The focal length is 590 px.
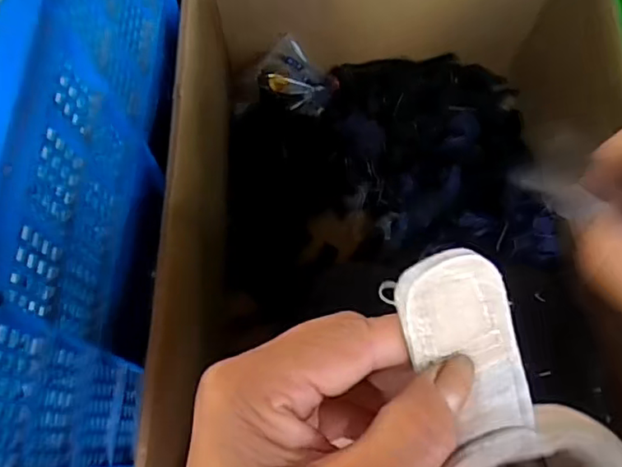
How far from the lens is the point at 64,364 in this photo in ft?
1.45

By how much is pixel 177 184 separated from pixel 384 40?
0.49 m

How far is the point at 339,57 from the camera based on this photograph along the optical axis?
936mm

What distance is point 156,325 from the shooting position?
1.775 ft

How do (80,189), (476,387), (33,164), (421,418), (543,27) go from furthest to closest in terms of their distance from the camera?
(543,27)
(80,189)
(33,164)
(476,387)
(421,418)

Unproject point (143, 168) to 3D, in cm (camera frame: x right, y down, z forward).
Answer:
(-16.5, -6.4, 57.9)

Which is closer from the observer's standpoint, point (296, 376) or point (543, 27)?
point (296, 376)

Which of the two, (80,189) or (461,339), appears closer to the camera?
(461,339)

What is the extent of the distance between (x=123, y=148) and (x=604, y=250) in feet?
1.42

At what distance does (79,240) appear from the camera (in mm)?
457

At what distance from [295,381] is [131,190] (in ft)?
1.40

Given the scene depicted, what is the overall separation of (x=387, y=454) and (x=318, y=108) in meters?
0.77

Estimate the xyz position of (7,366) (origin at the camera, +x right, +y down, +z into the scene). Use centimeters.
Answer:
(-18.9, 8.3, 36.5)

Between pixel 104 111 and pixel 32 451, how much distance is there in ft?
0.87

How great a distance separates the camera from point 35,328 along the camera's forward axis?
1.301ft

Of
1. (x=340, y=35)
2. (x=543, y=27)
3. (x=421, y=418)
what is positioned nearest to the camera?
(x=421, y=418)

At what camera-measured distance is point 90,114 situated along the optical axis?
463 mm

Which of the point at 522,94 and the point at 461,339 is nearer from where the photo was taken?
the point at 461,339

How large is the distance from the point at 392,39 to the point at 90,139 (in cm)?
59.1

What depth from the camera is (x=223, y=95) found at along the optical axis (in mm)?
855

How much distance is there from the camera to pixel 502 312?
0.18 meters

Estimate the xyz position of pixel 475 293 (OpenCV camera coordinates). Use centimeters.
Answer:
(5.0, 1.8, 17.9)

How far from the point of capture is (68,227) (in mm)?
439
